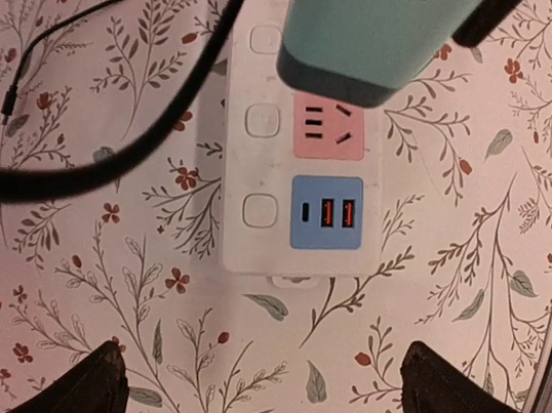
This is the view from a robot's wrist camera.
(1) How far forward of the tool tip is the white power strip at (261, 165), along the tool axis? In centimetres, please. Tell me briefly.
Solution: 9 cm from the fingertips.
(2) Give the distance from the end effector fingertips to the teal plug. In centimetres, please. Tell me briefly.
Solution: 9 cm, roughly.
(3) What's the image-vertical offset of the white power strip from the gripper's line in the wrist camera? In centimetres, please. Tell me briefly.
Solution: Looks like 3 cm up.
